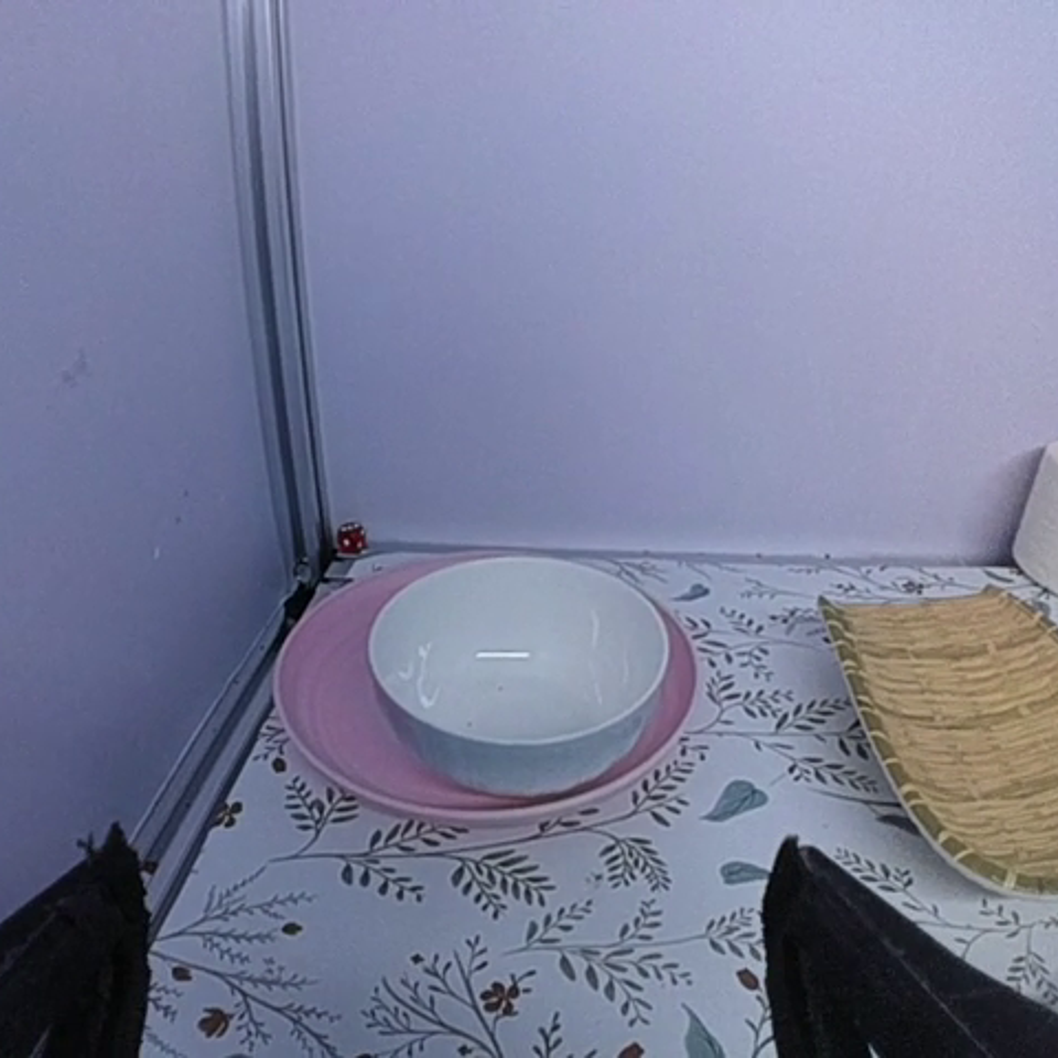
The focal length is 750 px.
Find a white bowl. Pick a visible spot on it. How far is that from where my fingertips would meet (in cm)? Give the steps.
Where the fingertips would meet: at (456, 898), depth ≈ 9.4 cm
White bowl: at (516, 666), depth ≈ 32.4 cm
Forward = object depth − fingertip depth = 32.4 − 9.4 = 23.0 cm
Right of the fingertips ≈ 2.7 cm
Down from the fingertips ≈ 1.3 cm
Distance = √(forward² + right² + down²) = √(23.0² + 2.7² + 1.3²) = 23.2 cm
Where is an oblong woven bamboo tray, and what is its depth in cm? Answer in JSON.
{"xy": [1021, 750], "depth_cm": 27.4}
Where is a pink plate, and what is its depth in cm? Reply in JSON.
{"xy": [325, 699], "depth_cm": 33.2}
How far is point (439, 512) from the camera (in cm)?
52.9
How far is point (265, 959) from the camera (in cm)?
23.0
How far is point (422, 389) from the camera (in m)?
0.492
